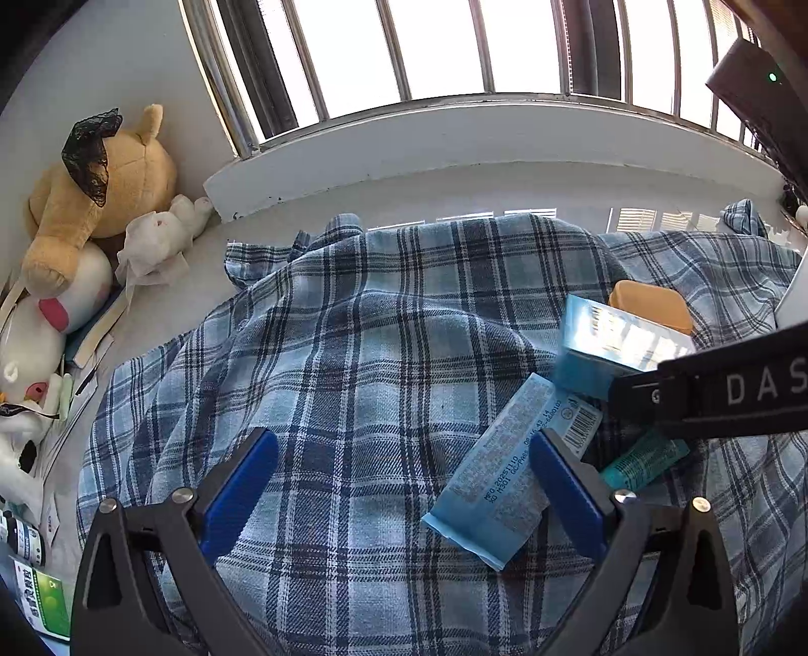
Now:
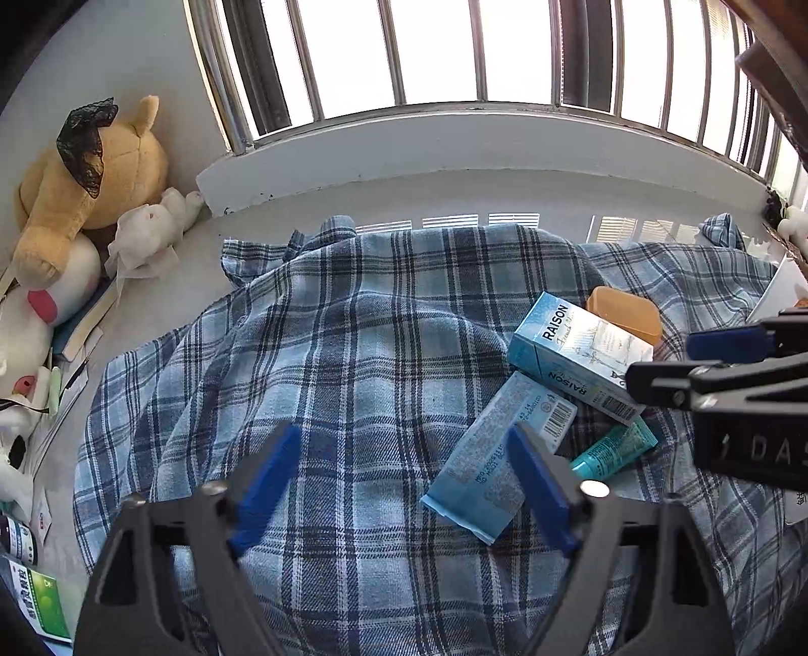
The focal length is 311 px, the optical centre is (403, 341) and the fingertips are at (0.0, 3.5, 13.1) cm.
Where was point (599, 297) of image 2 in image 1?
[623, 292]
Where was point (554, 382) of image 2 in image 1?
[578, 385]
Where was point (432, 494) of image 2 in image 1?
[436, 513]
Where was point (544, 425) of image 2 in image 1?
[564, 433]
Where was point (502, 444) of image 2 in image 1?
[516, 456]
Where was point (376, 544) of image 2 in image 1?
[372, 566]
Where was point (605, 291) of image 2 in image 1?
[628, 285]
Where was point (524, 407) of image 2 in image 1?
[542, 414]
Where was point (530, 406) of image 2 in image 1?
[549, 412]
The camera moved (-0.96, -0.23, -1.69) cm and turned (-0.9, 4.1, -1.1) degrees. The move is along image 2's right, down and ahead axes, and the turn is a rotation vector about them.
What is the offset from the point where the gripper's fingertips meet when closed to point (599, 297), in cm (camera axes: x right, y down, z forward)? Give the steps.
In image 1: (623, 292)
Lens distortion: too large to triangulate
Depth by eye ≈ 18.5 cm
Right of the camera ≈ 13.7 cm
Down from the camera ≈ -3.0 cm
From the fingertips = (right, down, depth) − fingertips = (13.7, -3.0, 18.5) − (0.0, 3.5, 13.1) = (13.7, -6.5, 5.4) cm
Between the fingers? no
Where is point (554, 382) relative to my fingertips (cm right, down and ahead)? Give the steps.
In image 1: (578, 385)
Lens distortion: too large to triangulate
Depth by eye ≈ 15.3 cm
Right of the camera ≈ 8.2 cm
Down from the camera ≈ 2.2 cm
From the fingertips = (right, down, depth) − fingertips = (8.2, 2.2, 15.3) − (0.0, 3.5, 13.1) = (8.2, -1.3, 2.2) cm
Between the fingers? no
